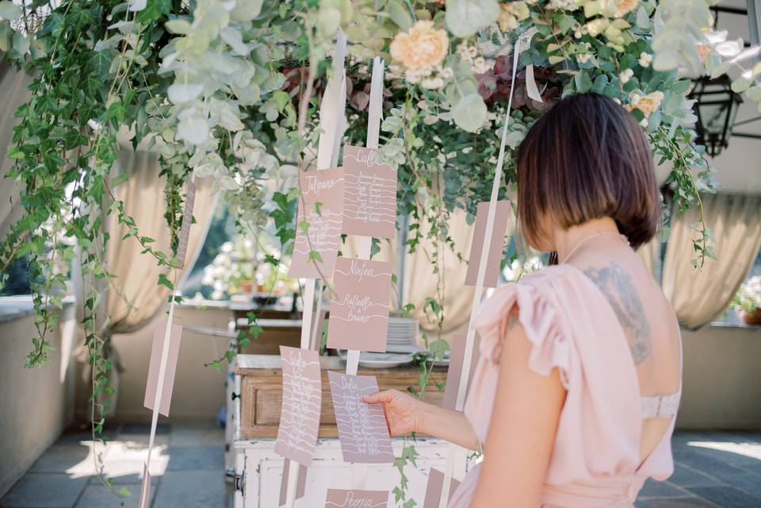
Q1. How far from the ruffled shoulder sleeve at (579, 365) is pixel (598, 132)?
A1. Roughly 367 millimeters.

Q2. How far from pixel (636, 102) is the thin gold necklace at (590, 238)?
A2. Roughly 325 millimeters.

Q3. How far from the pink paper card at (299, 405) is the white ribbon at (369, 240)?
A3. Roughly 324 millimeters.

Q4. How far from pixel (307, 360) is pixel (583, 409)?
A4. Roughly 490 millimeters.

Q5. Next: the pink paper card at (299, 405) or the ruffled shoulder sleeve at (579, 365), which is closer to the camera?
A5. The ruffled shoulder sleeve is closer.

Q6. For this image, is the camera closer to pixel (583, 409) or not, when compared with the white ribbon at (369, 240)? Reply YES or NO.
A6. YES

